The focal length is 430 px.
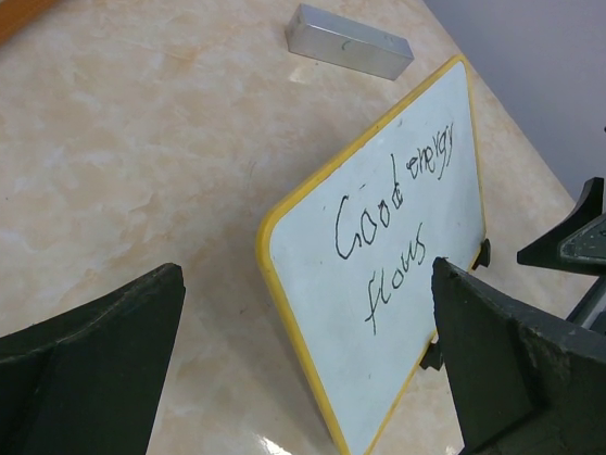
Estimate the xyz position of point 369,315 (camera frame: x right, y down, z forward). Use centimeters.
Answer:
(4.5, 5.9, 28.8)

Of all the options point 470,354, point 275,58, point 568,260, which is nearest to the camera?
point 470,354

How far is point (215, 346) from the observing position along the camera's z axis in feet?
1.02

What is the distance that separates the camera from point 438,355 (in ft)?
1.23

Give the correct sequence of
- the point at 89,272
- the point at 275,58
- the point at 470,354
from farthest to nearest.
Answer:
1. the point at 275,58
2. the point at 89,272
3. the point at 470,354

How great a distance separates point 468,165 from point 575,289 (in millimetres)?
303

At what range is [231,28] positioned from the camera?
481mm

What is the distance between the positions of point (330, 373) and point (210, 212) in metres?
0.17

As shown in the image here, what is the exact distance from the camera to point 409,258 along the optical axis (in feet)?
1.07

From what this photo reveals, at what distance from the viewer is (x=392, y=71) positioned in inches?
22.70

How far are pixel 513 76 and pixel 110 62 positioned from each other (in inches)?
26.74

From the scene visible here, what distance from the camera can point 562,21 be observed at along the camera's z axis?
67.4 centimetres

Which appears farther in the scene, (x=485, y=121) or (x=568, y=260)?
(x=485, y=121)

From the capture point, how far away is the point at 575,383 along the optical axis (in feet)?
0.23

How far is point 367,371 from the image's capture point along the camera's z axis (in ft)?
0.95

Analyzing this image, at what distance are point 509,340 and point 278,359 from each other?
10.27 inches

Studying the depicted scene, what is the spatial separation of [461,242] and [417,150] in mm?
137

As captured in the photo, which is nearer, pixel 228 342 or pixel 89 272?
pixel 89 272

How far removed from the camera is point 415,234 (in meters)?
0.33

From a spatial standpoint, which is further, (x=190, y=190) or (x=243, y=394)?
(x=190, y=190)

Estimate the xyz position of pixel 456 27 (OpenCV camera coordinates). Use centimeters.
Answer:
(29.6, -38.5, 80.2)

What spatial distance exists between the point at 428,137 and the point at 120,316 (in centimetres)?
29.0

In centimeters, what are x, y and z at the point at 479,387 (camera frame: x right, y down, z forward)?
(4.4, 3.9, 10.5)
